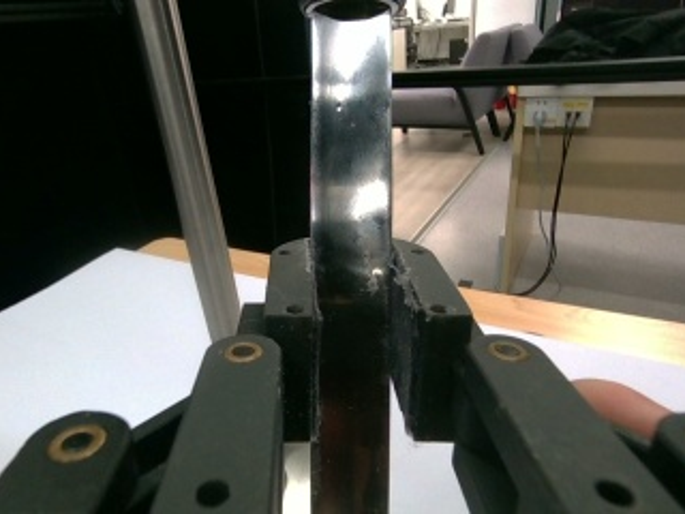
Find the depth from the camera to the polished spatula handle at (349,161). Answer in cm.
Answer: 9.1 centimeters.
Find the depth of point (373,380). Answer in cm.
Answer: 9.1 centimeters.
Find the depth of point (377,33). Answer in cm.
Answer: 9.1 centimeters.
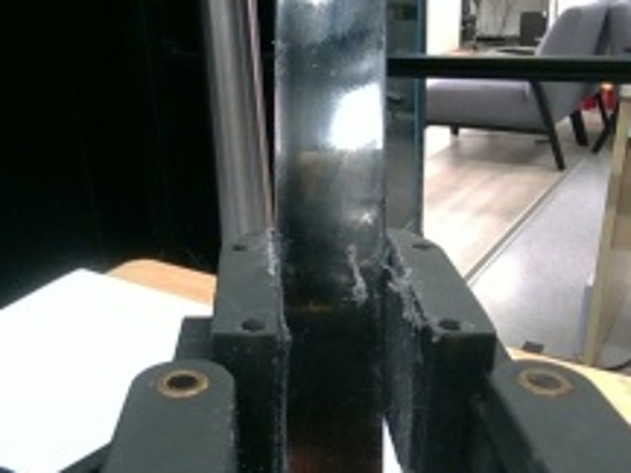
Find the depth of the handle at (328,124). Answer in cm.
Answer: 9.2 centimeters.
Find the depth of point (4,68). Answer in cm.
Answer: 125.4 centimeters.
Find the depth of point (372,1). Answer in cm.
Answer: 9.2 centimeters.
